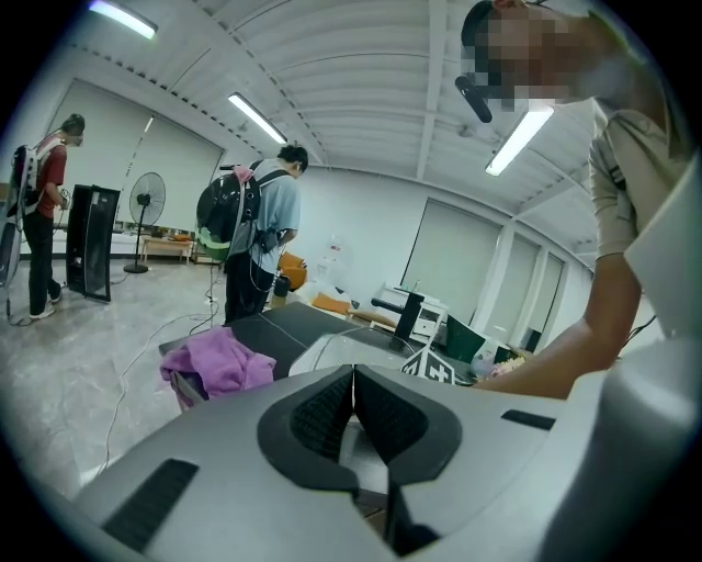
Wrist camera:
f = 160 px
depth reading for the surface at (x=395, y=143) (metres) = 2.05
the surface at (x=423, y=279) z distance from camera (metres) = 2.89
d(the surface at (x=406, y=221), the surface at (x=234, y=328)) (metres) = 3.08
